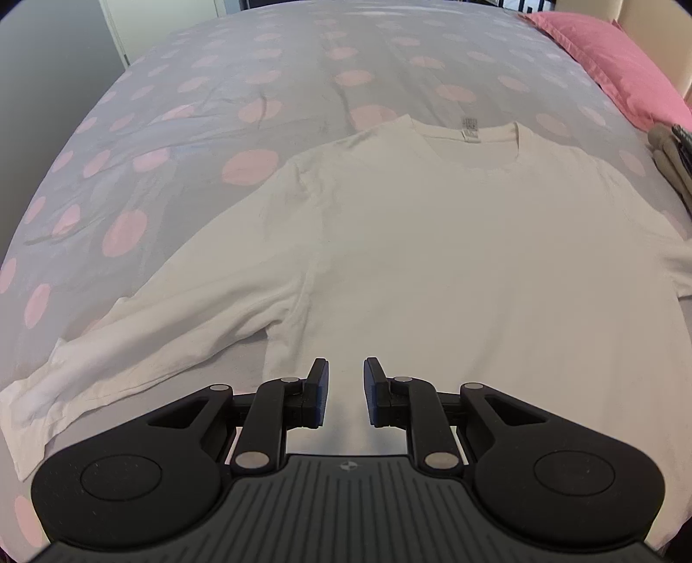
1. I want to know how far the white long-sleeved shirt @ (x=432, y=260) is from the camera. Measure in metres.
0.282 metres.
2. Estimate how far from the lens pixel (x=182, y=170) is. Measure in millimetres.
367 millimetres.
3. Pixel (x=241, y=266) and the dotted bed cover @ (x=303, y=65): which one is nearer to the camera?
Pixel (x=241, y=266).
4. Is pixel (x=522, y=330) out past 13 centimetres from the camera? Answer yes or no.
Yes.
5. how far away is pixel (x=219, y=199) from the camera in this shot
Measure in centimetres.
33.5 centimetres.
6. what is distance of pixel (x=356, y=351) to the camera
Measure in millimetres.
247 millimetres.
